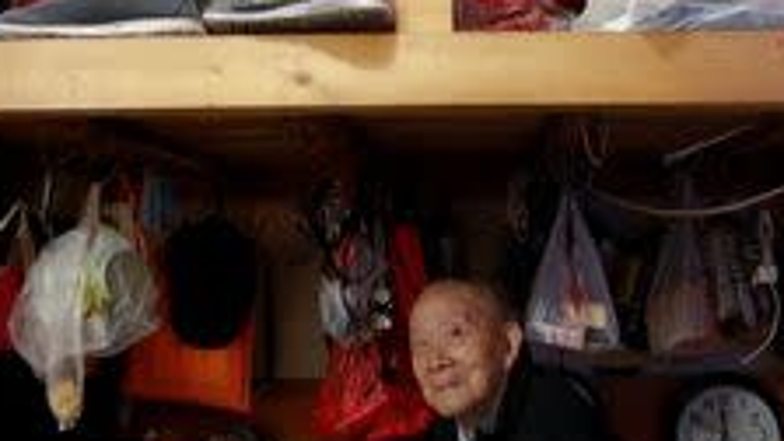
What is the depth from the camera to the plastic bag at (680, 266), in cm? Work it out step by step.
Edge pixels: (680, 177), (701, 348)
True size across the view ≈ 39.5 cm
Apparent size = sqrt((701 - 680)^2 + (348 - 177)^2) = 172 px
Focal length ≈ 750 px
Distance = focal length * true size / apparent size = 750 * 39.5 / 172 = 172.2 cm
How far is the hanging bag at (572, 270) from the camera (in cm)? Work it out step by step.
Edge pixels: (571, 192), (571, 350)
True size across the view ≈ 31.7 cm
Apparent size = 350 - 192 = 158 px
Distance = focal length * true size / apparent size = 750 * 31.7 / 158 = 150.5 cm
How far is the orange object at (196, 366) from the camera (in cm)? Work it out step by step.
Edge pixels: (126, 365), (254, 365)
True size across the view ≈ 29.0 cm
Apparent size = 254 - 126 = 128 px
Distance = focal length * true size / apparent size = 750 * 29.0 / 128 = 169.9 cm
